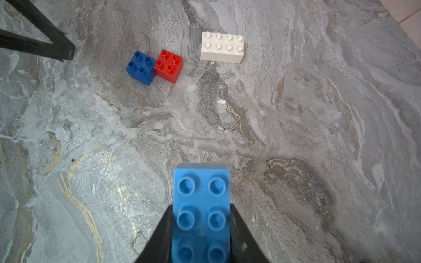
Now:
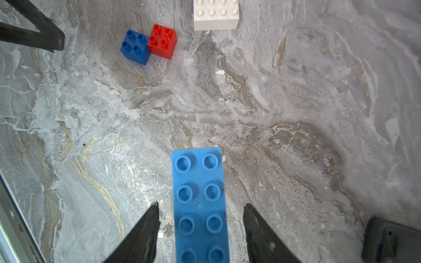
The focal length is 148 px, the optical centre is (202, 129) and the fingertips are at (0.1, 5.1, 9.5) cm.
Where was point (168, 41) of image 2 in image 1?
[175, 67]
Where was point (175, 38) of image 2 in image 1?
[181, 64]
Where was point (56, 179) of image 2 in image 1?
[34, 195]
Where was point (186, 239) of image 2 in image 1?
out of view
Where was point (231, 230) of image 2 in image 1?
out of view
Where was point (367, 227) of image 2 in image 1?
out of view
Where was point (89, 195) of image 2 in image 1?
[69, 217]
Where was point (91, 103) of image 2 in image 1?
[87, 117]
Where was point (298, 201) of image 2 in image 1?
[290, 241]
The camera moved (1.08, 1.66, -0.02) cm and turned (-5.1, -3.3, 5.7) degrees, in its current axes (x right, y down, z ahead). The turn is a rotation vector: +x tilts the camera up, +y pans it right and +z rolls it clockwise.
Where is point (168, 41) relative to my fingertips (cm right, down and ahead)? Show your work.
In image 1: (175, 67)
Lens distortion: small, but non-square pixels can throw off triangulation
Depth by eye ≈ 20.6 cm
Right of the camera ≈ -4.7 cm
Down from the camera ≈ -11.5 cm
From the fingertips = (right, down, depth) - fingertips = (-4.7, -11.5, 20.6) - (0.1, 5.1, 9.5) = (-4.8, -16.6, 11.1) cm
Between the fingers? no
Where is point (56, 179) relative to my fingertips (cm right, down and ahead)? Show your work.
In image 1: (34, 195)
Lens distortion: small
Corrected for the turn = (34, 195) rotated by (5.1, 3.3, -5.7) degrees = (64, 191)
Shift in y = 191 - 179 = 12 px
Pixels from centre = 191 - 129 = 62 px
Depth = (focal length · move down - pixels from centre · move ahead) / shift = (148 · 1.66 - 62 · (-0.02)) / 12 = (245.68 - (-1.24)) / 12 = 246.92 / 12 = 20.6 cm
Right of the camera ≈ -20.4 cm
Down from the camera ≈ 6.5 cm
From the fingertips = (right, down, depth) - fingertips = (-20.4, 6.5, 20.6) - (0.1, 5.1, 9.5) = (-20.5, 1.4, 11.1) cm
Between the fingers? no
